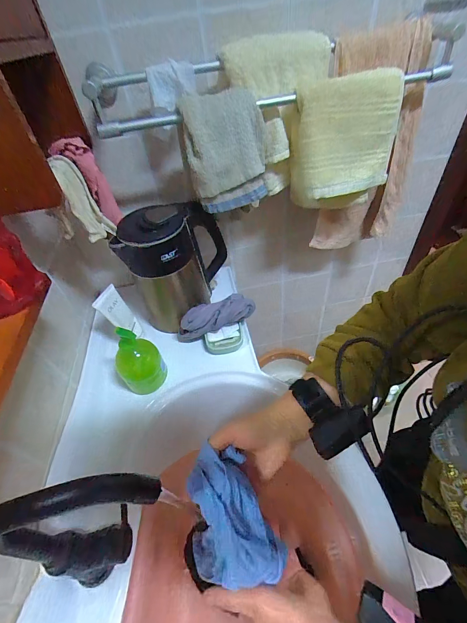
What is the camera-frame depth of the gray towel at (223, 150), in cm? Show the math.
Edge pixels: (224, 89), (223, 212)
Actual size parallel to the image plane ≈ 21.1 cm
Size in the image = √((224 − 223)² + (212 − 89)²) = 123 px
Focal length ≈ 290 px
Distance from the camera = focal length × actual size / size in the image = 290 × 21.1 / 123 = 49.7 cm
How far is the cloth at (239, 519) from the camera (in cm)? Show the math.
Edge pixels: (231, 446), (231, 590)
Actual size parallel to the image plane ≈ 16.5 cm
Size in the image = 590 − 446 = 144 px
Distance from the camera = focal length × actual size / size in the image = 290 × 16.5 / 144 = 33.2 cm
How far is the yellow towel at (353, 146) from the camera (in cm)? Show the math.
Edge pixels: (345, 75), (345, 206)
Actual size parallel to the image plane ≈ 24.0 cm
Size in the image = 206 − 75 = 131 px
Distance from the camera = focal length × actual size / size in the image = 290 × 24.0 / 131 = 53.1 cm
